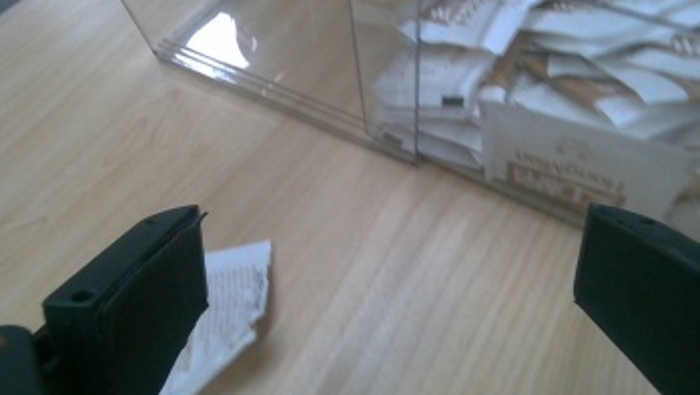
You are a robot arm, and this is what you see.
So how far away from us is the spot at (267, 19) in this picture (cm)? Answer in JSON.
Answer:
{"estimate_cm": 28.1}
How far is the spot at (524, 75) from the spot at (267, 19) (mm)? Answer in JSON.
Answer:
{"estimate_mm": 172}
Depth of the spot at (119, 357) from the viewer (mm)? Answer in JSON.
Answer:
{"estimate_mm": 65}
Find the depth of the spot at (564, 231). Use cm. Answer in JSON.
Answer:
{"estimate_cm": 18.5}
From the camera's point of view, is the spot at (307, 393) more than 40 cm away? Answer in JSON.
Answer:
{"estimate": false}
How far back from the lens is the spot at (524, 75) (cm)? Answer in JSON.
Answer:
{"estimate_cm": 18.2}
